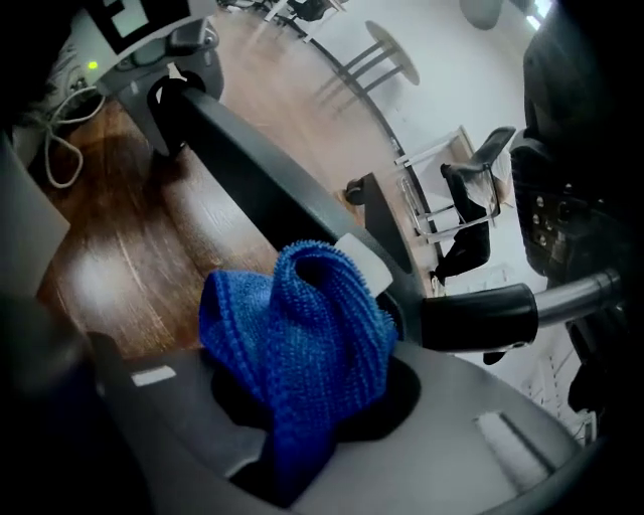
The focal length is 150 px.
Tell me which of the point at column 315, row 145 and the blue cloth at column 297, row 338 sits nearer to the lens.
The blue cloth at column 297, row 338.
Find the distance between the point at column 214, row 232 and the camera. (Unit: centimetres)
16.6 cm.
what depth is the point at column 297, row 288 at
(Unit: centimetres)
6.7 cm.
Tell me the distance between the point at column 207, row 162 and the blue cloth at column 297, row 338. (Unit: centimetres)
13.1 cm.
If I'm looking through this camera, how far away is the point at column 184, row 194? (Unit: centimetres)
14.5 cm.
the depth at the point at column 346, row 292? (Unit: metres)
0.067 m.
